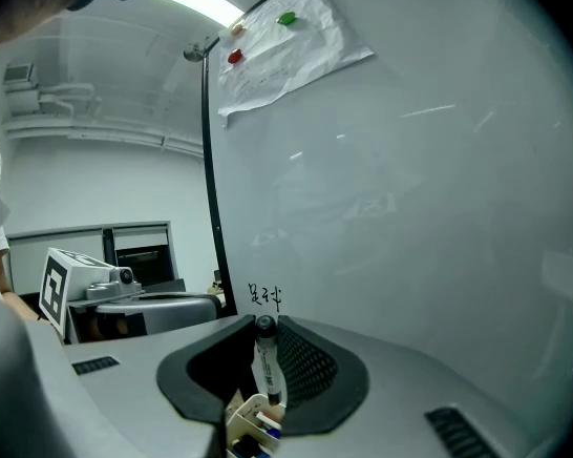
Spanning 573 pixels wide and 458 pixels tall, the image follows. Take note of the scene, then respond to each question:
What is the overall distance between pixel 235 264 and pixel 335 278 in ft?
0.413

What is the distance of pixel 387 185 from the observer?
106mm

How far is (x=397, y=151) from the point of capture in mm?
101

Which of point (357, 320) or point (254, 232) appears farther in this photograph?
point (254, 232)

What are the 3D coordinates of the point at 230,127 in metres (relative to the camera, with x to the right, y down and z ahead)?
(-0.073, -0.140, 0.190)

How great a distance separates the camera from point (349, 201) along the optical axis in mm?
122

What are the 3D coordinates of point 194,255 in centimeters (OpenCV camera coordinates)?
(-126.0, 36.1, 194.2)

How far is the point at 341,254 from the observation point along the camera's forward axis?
12.7 centimetres

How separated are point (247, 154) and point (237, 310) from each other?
20.5 cm

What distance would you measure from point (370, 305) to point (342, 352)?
0.249 feet

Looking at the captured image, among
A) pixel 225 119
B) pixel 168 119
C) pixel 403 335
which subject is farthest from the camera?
pixel 168 119

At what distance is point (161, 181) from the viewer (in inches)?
67.49

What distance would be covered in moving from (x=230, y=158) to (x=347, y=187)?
0.152 m

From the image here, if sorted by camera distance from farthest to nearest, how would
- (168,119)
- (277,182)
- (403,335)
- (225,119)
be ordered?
(168,119)
(225,119)
(277,182)
(403,335)

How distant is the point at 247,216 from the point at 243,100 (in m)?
0.156

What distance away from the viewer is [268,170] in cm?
16.1

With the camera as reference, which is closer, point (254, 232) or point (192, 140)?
point (254, 232)

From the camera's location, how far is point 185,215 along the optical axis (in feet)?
6.353

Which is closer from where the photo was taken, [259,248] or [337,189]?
[337,189]

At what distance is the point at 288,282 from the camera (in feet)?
0.506

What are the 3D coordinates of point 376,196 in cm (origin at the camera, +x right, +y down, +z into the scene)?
(6.7, -2.4, 11.1)

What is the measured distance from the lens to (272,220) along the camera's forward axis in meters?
0.161

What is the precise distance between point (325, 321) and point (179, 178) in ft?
8.263
